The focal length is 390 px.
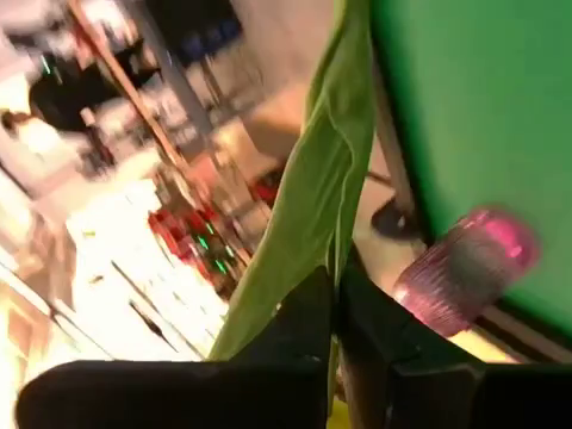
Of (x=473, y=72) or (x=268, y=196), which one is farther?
(x=268, y=196)

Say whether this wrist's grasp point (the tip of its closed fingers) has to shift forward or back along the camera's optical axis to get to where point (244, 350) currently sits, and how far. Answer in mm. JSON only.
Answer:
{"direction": "back", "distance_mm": 47}

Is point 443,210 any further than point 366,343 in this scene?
Yes

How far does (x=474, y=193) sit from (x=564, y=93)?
0.118 metres

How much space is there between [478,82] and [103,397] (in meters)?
0.269

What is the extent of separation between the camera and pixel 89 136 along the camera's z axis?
112.06 inches

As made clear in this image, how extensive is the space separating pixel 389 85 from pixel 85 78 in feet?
9.697

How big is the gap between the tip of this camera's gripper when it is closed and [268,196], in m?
3.167

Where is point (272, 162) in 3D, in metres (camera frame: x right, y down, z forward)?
(-0.127, -0.488, 3.663)

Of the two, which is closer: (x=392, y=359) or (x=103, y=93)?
(x=392, y=359)

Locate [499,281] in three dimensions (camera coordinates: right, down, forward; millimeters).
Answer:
(157, 49, 275)

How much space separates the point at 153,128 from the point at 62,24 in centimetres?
85.2

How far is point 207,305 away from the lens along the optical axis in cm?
408.8

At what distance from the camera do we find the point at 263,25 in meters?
2.243

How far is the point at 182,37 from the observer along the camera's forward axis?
94.12 inches

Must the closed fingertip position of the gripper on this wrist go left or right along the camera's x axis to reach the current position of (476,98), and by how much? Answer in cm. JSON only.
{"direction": "right", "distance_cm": 11.2}

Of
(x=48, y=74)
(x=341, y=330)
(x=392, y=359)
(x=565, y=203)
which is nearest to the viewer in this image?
(x=392, y=359)

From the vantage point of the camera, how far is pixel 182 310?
4.029 meters

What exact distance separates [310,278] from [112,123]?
315.5cm

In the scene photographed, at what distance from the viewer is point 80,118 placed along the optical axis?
2764 millimetres

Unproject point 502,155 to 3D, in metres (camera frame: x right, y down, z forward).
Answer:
(0.150, -0.041, 0.261)

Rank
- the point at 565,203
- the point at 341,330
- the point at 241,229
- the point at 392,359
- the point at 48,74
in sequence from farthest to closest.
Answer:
the point at 241,229
the point at 48,74
the point at 565,203
the point at 341,330
the point at 392,359

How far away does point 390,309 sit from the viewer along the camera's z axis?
0.255 ft

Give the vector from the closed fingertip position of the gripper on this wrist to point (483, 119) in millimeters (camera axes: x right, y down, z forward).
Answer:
(120, -84, 147)

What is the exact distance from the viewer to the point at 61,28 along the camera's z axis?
2562 millimetres

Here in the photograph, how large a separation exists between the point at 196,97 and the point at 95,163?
0.948 metres

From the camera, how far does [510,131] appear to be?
243mm
